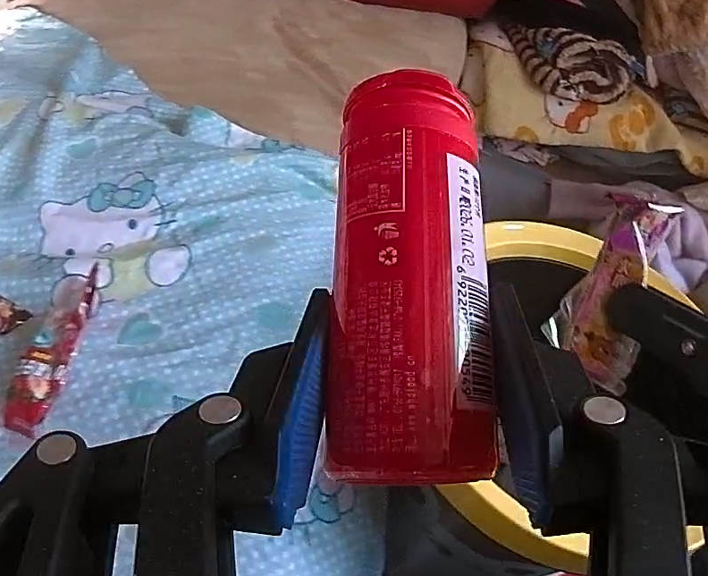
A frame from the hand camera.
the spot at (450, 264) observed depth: 10.8 centimetres
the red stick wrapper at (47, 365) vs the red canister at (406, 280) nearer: the red canister
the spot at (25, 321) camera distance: 27.0 centimetres
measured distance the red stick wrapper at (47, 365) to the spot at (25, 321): 3.9 centimetres
